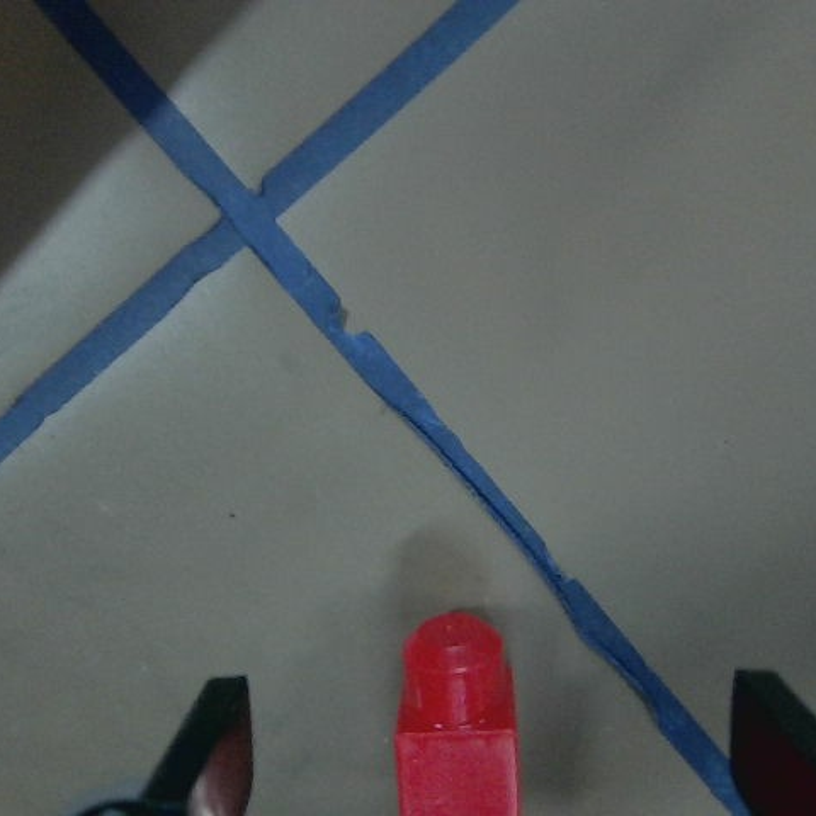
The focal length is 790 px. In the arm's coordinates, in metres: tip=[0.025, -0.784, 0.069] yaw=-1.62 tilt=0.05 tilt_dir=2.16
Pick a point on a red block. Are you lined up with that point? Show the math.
Red block: pixel (456, 752)
Where the gripper would land: (480, 584)
Error right in the image ≈ -0.006 m
Error up in the image ≈ -0.032 m
Image right, in the arm's axes = (cos(yaw), sin(yaw)) = (cos(-1.62), sin(-1.62)) = (-0.049, -0.999)
Image up, in the arm's axes = (-sin(yaw), cos(yaw)) = (0.999, -0.049)
Move = error right × image right + error up × image up = -0.006 × (-0.049, -0.999) + (-0.032) × (0.999, -0.049) = (-0.032, 0.008) m
Target = tip + move = (0.025, -0.784) + (-0.032, 0.008) = (-0.007, -0.776) m
Distance to move = √((-0.032)² + 0.008²) = 0.033 m
Lined up (within 0.02 m)? 0.033 ≥ 0.02, so no
